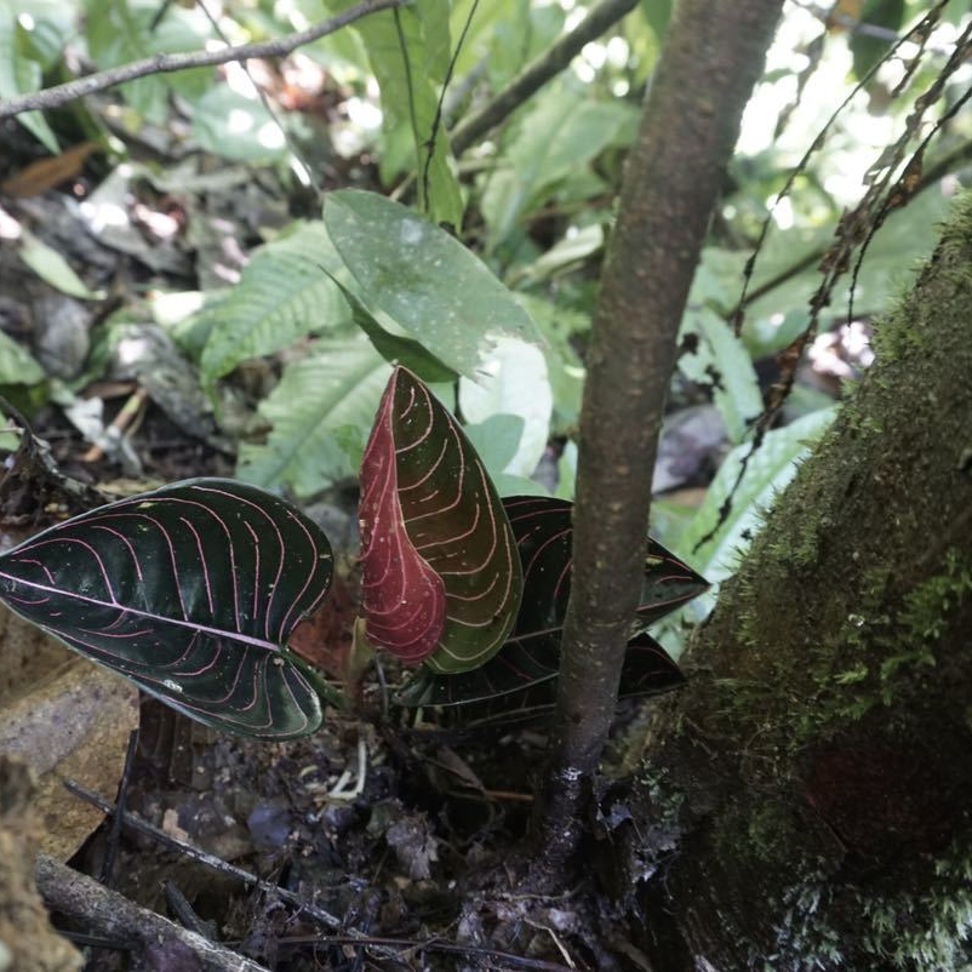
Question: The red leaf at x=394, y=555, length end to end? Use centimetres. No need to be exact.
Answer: about 11 cm

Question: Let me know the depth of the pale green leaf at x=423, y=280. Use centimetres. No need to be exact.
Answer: about 47 cm

